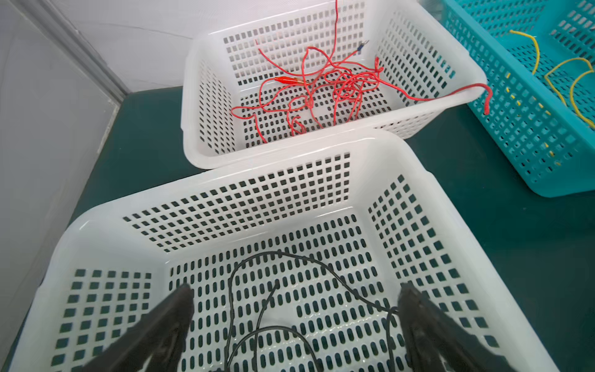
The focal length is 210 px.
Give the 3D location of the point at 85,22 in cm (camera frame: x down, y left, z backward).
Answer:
(-26.2, 37.4, -37.4)

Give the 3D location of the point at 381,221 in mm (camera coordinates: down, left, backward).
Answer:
(46, -101, -241)

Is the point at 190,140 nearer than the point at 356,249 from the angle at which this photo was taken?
Yes

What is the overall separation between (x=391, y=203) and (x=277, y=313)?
17.0cm

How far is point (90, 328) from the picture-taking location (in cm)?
19.1

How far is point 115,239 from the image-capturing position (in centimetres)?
21.8

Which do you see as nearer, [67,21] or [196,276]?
[196,276]

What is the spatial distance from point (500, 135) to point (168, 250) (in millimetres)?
467

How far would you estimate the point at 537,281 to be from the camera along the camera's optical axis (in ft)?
0.74

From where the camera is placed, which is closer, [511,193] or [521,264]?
[521,264]

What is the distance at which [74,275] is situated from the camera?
0.630 feet

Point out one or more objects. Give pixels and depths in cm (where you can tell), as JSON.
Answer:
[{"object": "small red clip", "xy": [283, 79], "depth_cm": 39.5}, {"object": "red cables", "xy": [328, 84]}, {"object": "black cables", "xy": [278, 253]}]

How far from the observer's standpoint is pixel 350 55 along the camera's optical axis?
403mm

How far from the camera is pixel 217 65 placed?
0.37 meters

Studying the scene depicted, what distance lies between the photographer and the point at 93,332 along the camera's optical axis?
0.628 ft

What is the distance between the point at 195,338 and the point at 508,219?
0.39 metres

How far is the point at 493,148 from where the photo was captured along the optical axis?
0.30 m

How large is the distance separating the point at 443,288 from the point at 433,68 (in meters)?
0.26
